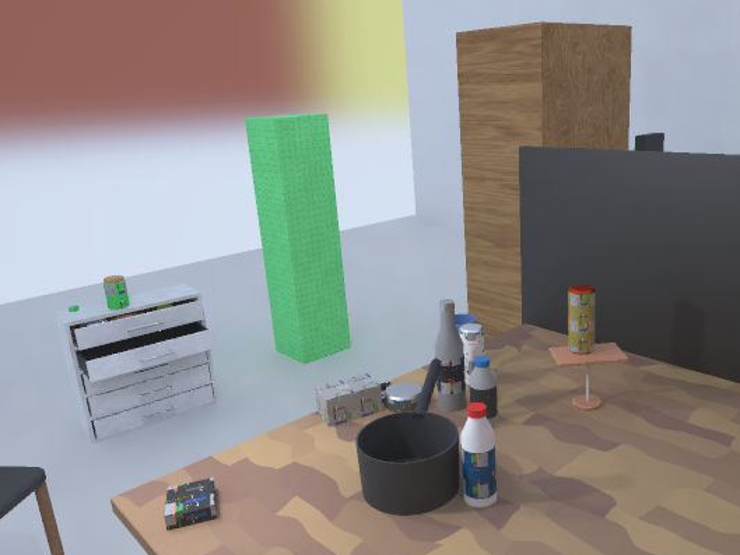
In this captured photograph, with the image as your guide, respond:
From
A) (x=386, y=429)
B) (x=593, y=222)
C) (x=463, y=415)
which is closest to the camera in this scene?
(x=386, y=429)

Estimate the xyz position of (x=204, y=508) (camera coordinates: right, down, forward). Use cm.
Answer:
(-25.7, 36.5, 108.8)

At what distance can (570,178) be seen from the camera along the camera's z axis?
1.578 metres

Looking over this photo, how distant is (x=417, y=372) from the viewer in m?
1.563

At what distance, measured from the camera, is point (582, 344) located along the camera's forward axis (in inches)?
50.40

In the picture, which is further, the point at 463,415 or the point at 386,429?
the point at 463,415

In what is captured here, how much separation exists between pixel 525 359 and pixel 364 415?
0.439m

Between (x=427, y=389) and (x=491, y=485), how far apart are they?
24.5 centimetres

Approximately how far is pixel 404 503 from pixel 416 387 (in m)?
0.388

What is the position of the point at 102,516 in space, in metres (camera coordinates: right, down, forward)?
(-0.890, 0.807, 2.364)

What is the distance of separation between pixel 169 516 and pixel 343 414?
1.280 feet

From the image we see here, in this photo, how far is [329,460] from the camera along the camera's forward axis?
4.031ft

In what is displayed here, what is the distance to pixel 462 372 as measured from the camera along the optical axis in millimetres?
1343

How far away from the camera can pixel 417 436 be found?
3.884 feet

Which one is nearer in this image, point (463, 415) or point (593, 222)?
point (463, 415)

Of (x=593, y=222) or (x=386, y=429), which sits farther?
(x=593, y=222)

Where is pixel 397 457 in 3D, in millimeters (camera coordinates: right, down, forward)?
(51, 325, 1194)

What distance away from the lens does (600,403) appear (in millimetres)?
1307

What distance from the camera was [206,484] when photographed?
3.783 feet

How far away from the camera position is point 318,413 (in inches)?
55.49

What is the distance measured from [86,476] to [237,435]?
55.1 centimetres

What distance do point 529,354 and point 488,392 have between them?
1.226ft

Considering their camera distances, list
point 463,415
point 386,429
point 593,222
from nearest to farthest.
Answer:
point 386,429, point 463,415, point 593,222
